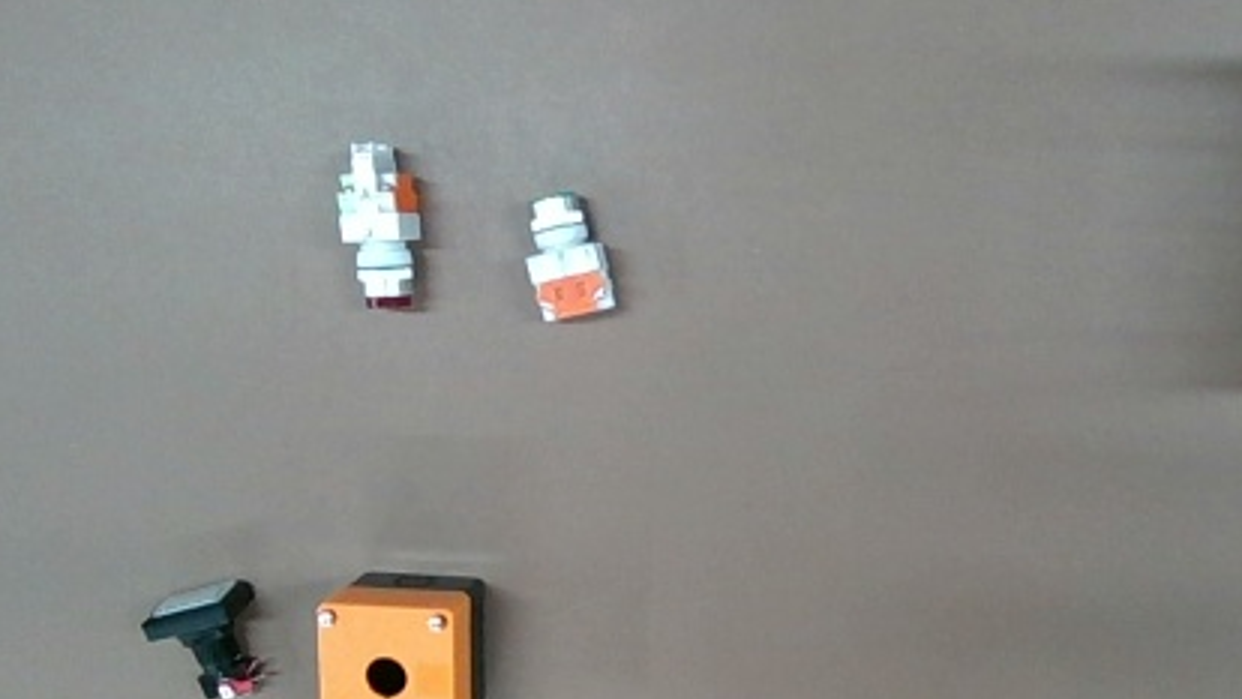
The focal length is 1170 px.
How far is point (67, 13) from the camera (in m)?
0.605
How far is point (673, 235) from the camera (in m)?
0.621
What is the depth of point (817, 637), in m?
0.661
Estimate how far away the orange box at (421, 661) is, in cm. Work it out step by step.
True size ~ 8.3 cm
Opposite edges: (320, 658), (482, 663)
Apparent size = sqrt((482 - 320)**2 + (663 - 658)**2) = 162 px
Depth = focal length * true size / apparent size = 1170 * 8.3 / 162 = 59.9 cm
